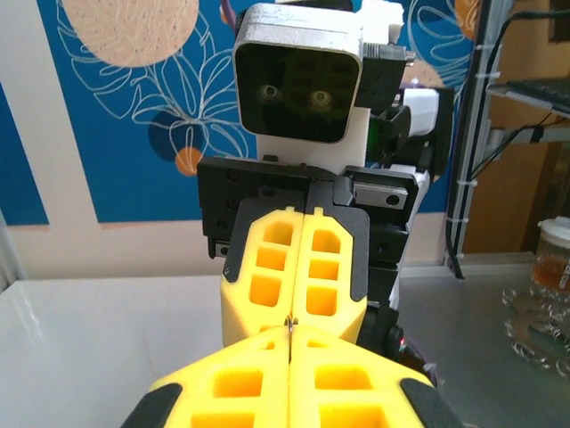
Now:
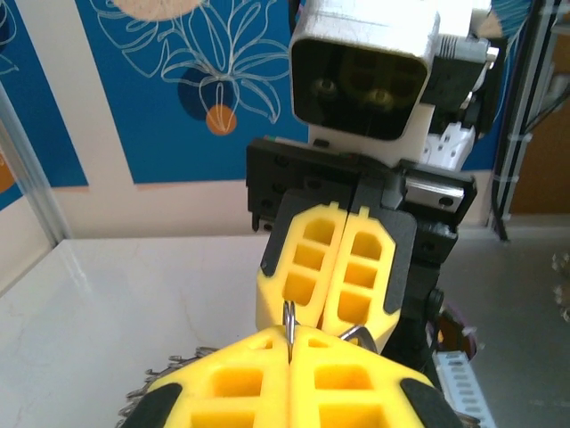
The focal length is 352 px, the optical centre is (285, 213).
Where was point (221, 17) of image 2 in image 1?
[193, 66]
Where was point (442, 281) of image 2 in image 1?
[403, 318]
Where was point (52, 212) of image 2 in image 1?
[6, 252]
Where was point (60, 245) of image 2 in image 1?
[11, 287]
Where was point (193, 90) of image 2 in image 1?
[163, 132]
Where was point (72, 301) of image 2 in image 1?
[21, 348]
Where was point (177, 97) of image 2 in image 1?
[147, 138]
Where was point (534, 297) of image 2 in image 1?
[488, 331]
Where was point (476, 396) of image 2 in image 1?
out of view
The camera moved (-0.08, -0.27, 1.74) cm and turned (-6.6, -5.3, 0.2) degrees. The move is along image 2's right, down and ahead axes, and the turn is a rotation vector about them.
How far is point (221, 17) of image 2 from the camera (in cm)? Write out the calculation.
Match in image 1: (193, 66)
Lens distortion: small
Corrected for the turn = (193, 66) rotated by (6.6, 5.3, -0.2) degrees = (222, 20)
Disparity in y = 20 - 17 = 3 px, too small to triangulate
Depth ≈ 60.7 cm
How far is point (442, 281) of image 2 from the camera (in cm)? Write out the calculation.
Match in image 1: (403, 318)
Lens distortion: small
Corrected for the turn = (403, 318) rotated by (6.6, 5.3, -0.2) degrees = (437, 278)
Disparity in x = 437 - 442 = -5 px, too small to triangulate
Depth ≈ 62.1 cm
